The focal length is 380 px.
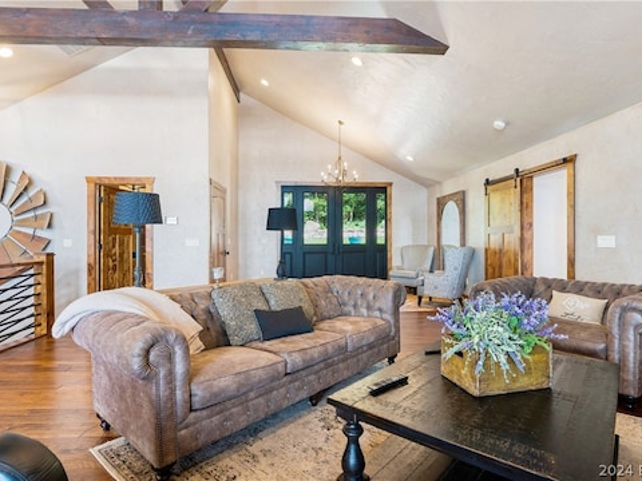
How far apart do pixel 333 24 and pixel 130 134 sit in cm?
350

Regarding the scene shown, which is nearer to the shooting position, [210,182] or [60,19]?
[60,19]

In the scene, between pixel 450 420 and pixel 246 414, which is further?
pixel 246 414

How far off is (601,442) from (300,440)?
1489 millimetres

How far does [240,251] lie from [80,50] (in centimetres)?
434

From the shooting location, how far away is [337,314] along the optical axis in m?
3.48

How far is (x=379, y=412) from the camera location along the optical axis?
1.53 m

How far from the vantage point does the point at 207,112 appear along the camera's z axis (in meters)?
5.50

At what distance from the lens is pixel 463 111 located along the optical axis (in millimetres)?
4310

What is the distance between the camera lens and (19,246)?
536cm

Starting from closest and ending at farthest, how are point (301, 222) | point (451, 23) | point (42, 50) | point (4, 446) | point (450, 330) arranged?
point (4, 446)
point (450, 330)
point (451, 23)
point (42, 50)
point (301, 222)

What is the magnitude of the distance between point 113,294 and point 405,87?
370cm

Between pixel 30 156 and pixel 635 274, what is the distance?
720cm

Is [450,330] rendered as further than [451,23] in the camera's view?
No

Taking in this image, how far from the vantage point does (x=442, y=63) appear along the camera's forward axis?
364cm

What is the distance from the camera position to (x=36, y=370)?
11.4 feet

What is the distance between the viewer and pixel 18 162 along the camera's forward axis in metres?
5.41

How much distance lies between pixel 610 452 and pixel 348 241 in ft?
23.7

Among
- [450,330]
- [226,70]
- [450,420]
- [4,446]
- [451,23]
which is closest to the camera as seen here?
[4,446]

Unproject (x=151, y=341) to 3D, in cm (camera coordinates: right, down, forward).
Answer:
(-76, 46, 178)

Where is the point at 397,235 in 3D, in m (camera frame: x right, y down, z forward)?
(1.71, -0.10, 8.32)

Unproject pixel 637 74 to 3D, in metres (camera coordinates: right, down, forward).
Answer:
(2.44, -1.28, 2.80)

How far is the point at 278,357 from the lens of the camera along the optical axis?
235cm
